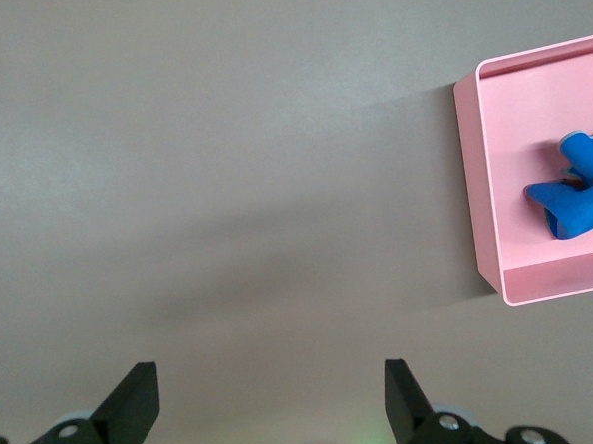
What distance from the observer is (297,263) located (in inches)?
24.19

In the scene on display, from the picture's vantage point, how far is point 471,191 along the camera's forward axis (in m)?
0.56

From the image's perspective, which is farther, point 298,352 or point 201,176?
point 298,352

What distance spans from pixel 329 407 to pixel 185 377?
0.25 m

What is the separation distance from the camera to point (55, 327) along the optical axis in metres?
0.65

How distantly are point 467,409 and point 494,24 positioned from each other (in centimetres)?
61.3

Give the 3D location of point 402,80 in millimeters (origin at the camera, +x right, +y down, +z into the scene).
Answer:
(152, -205, 556)

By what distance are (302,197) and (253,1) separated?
0.29 metres

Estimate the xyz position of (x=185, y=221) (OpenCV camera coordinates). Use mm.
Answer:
(-174, -1, 607)

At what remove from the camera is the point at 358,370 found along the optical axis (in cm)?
64.8

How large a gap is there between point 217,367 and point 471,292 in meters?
0.44

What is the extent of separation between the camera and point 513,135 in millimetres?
565

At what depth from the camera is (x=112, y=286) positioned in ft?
2.08

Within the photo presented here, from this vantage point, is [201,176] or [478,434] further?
[201,176]

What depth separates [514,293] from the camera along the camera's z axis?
0.53 meters

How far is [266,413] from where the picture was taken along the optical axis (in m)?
0.67

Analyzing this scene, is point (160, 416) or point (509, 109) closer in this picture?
point (509, 109)

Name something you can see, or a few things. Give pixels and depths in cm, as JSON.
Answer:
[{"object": "cloth", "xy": [577, 195], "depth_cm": 50.2}]
